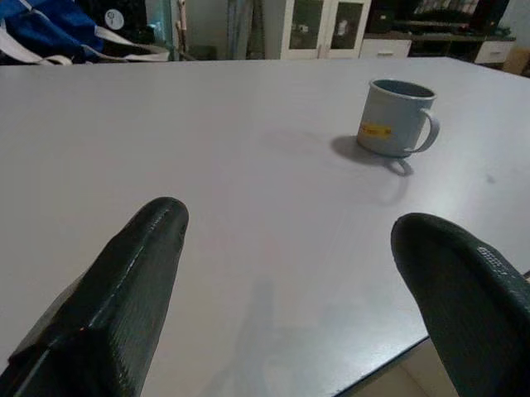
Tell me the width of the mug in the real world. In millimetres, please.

94 millimetres

